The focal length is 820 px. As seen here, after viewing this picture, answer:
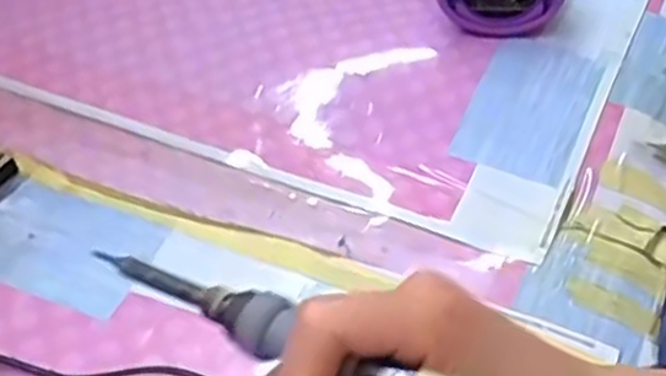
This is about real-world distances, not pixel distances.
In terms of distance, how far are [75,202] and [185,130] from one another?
0.079 meters

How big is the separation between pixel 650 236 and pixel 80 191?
0.326 metres

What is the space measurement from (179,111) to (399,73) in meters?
0.140

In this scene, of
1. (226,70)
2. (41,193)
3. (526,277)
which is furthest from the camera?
(226,70)

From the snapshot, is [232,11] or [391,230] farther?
[232,11]

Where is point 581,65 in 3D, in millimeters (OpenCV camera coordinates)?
(160, -79, 515)

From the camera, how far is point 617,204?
1.503 feet

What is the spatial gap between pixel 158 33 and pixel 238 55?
0.061 m

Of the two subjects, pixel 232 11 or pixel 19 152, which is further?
pixel 232 11

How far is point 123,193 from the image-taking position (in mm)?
491

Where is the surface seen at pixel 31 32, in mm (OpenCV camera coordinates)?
(-202, -105, 589)

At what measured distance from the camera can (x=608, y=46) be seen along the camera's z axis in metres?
0.532

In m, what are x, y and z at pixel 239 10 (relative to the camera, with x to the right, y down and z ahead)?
(-0.063, -0.122, 0.580)

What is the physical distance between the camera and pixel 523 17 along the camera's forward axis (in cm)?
52.9

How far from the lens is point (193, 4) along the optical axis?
58.6 cm

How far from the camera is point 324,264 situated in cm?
43.9

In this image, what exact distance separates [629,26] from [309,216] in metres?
0.263

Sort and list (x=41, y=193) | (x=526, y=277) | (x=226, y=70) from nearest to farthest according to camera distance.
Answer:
(x=526, y=277)
(x=41, y=193)
(x=226, y=70)

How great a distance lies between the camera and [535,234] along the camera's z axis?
44.7 cm

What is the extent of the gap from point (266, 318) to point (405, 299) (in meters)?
0.053

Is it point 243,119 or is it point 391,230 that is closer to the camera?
point 391,230

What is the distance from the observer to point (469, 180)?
0.475 metres

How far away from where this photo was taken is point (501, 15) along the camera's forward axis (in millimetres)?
534
